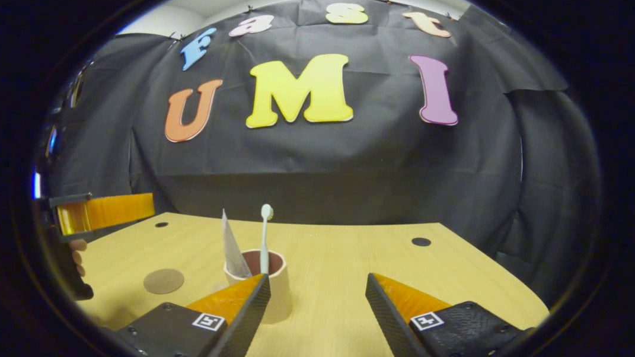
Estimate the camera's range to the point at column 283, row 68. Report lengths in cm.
Estimated at 60.6 centimeters.
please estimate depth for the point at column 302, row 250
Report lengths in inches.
Its depth is about 16.1 inches.
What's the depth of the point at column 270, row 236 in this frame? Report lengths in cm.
Depth: 49.0 centimeters.
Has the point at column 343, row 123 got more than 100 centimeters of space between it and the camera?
No.
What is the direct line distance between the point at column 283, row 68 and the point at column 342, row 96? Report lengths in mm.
About 258 millimeters, straight-line.
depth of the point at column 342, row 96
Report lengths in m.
Looks like 0.585 meters.
